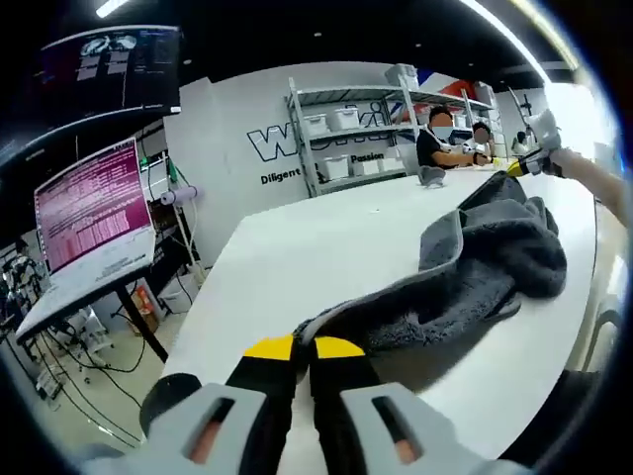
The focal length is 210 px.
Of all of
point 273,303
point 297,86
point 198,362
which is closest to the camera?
point 198,362

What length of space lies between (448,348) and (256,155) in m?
2.773

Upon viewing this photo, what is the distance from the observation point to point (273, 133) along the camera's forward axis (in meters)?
2.466

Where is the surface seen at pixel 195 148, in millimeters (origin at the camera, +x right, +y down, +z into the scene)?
(-1447, -1148, 2171)

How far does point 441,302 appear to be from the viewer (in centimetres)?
14.7

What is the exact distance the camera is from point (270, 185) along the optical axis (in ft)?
8.743

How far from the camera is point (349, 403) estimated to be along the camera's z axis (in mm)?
49

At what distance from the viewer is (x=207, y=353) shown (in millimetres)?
204

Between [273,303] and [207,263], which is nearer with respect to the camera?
[273,303]

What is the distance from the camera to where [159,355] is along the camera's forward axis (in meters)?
0.441

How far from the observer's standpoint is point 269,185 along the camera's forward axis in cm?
266.2

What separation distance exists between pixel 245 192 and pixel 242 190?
4.8 centimetres

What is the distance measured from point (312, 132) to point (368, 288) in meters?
2.201

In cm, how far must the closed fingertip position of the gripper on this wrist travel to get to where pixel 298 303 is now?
15.4

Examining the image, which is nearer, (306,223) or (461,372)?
(461,372)

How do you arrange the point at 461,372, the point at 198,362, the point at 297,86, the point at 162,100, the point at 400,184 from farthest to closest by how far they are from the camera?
1. the point at 297,86
2. the point at 400,184
3. the point at 162,100
4. the point at 198,362
5. the point at 461,372

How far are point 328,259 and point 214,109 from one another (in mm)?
2749

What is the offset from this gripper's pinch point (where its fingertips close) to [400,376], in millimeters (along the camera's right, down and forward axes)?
(73, 56, 1)

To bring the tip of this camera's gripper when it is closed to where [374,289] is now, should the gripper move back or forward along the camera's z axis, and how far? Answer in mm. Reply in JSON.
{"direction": "forward", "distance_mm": 133}

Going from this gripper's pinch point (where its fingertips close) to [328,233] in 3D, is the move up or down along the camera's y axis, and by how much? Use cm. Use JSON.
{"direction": "up", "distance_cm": 6.7}

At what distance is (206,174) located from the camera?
2309 mm

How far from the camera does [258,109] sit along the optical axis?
2.319 metres

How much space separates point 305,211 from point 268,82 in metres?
2.514

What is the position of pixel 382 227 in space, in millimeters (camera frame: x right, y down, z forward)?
(168, -29, 462)

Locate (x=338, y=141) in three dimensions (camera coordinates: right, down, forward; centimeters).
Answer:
(40.4, -137.4, 265.9)

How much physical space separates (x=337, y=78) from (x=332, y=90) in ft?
2.572

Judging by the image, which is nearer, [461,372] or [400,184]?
[461,372]
